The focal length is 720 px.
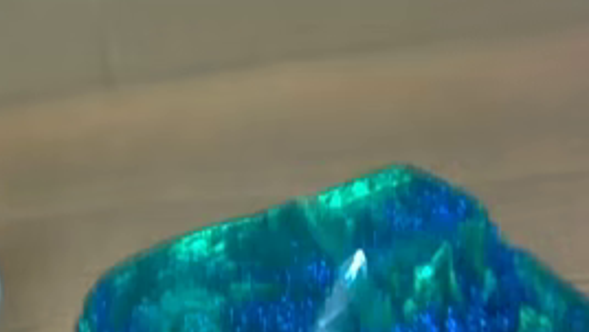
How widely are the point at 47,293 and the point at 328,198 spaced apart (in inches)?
7.24

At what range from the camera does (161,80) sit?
607mm

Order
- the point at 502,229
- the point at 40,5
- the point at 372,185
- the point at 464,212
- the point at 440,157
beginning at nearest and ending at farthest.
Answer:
the point at 464,212 < the point at 372,185 < the point at 502,229 < the point at 440,157 < the point at 40,5

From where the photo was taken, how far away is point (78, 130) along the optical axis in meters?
0.560

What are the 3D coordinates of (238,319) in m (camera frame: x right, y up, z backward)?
(-0.028, -0.074, -0.342)

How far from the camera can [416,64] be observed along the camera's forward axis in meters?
0.596

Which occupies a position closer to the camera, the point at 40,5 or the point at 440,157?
the point at 440,157

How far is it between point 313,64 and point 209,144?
4.89 inches

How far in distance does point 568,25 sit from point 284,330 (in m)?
0.403

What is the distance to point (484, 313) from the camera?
335 mm

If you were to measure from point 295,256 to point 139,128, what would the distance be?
22.8cm

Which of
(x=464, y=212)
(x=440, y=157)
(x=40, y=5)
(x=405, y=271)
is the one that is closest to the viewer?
(x=405, y=271)

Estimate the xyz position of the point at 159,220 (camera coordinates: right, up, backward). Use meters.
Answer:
(-0.092, -0.037, -0.474)

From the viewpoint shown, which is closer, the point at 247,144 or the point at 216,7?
the point at 247,144

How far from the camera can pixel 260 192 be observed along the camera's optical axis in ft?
1.611

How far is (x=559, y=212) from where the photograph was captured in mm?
463

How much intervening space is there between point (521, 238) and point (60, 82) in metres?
0.381

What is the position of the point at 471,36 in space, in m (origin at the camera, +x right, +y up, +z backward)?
(0.137, 0.103, -0.622)

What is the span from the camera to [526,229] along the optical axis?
45.3 cm

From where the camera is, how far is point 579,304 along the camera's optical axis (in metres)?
0.350

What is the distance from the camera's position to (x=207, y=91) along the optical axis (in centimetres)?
59.0

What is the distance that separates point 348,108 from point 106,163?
0.611 ft

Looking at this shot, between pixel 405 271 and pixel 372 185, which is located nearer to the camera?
pixel 405 271
